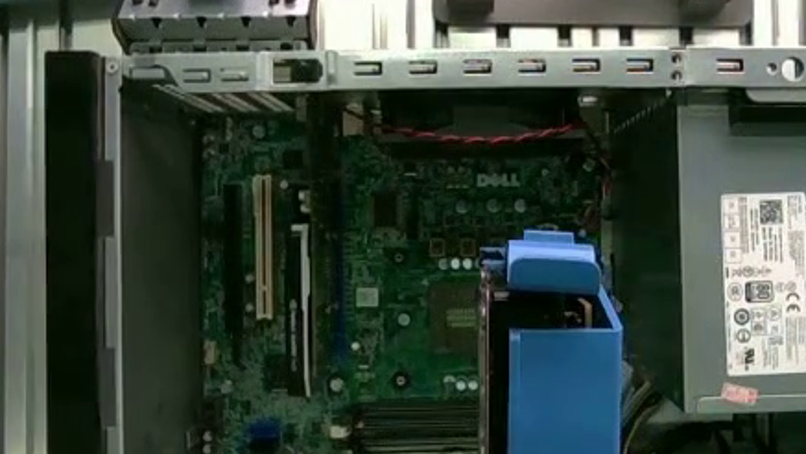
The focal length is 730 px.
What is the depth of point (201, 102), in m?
0.402
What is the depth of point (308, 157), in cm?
37.7
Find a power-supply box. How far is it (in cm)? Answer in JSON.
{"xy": [762, 261], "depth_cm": 31.2}
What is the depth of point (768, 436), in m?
0.458
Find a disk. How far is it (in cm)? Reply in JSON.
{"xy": [559, 373], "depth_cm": 12.6}
